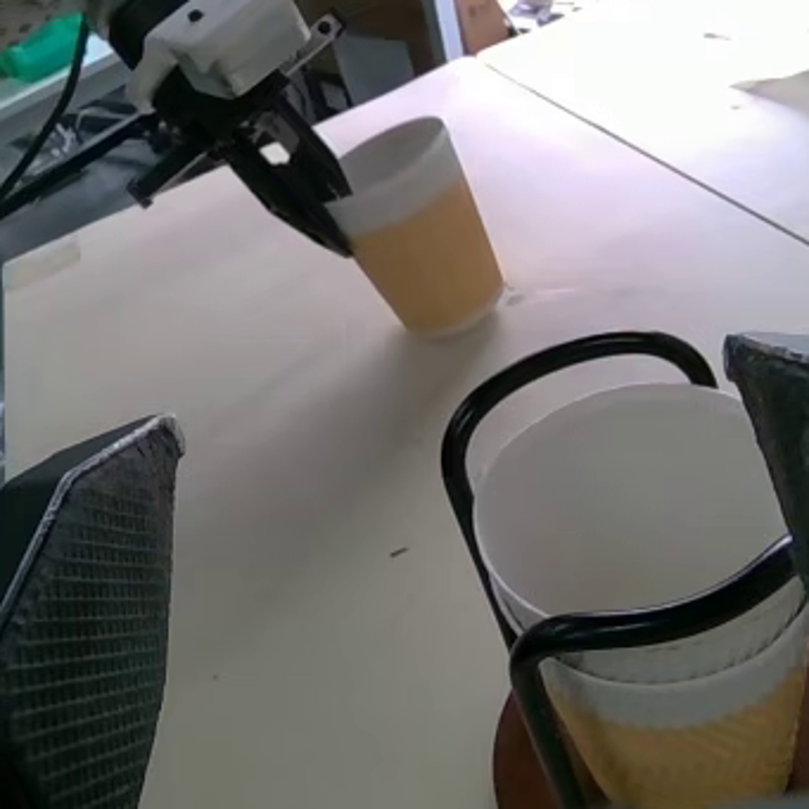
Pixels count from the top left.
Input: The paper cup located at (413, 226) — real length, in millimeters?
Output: 98 mm
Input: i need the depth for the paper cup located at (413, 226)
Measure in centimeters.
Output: 41.4 cm
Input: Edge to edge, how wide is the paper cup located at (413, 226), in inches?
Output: 2.3 in
